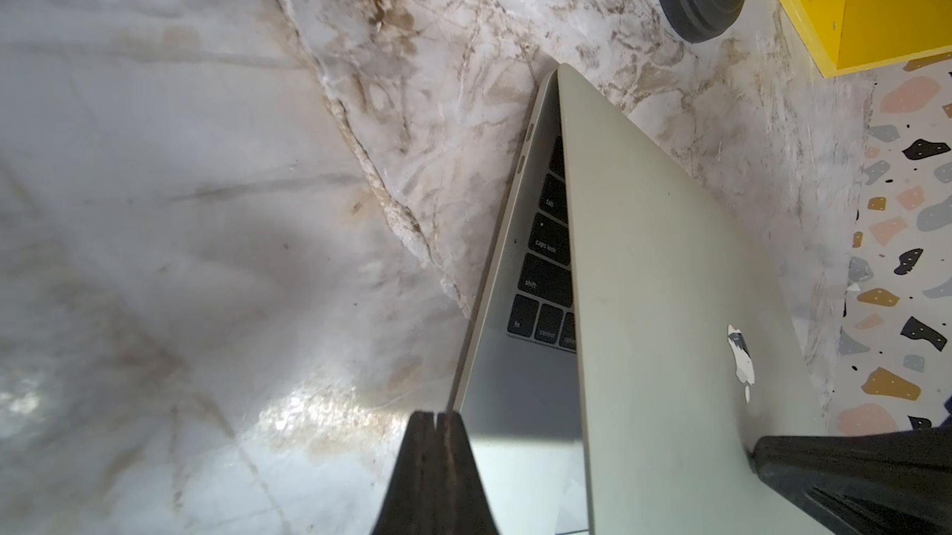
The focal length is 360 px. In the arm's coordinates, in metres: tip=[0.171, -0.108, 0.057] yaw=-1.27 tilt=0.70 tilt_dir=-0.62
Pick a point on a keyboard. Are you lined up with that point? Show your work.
Keyboard: pixel (546, 247)
Spot straight below the gripper: (367, 362)
Gap right in the image ≈ 0.089 m
Gap up in the image ≈ 0.035 m
Image right, in the arm's axes = (cos(yaw), sin(yaw)) = (cos(-1.27), sin(-1.27)) = (0.296, -0.955)
Image up, in the arm's axes = (-sin(yaw), cos(yaw)) = (0.955, 0.296)
Move = gap right × image right + gap up × image up = 0.089 × (0.296, -0.955) + 0.035 × (0.955, 0.296) = (0.060, -0.075) m
Target = tip + move = (0.171, -0.108) + (0.060, -0.075) = (0.231, -0.183) m
Length of the move = √(0.060² + (-0.075)²) = 0.096 m
Lined up (within 0.02 m)? 0.096 ≥ 0.02, so no
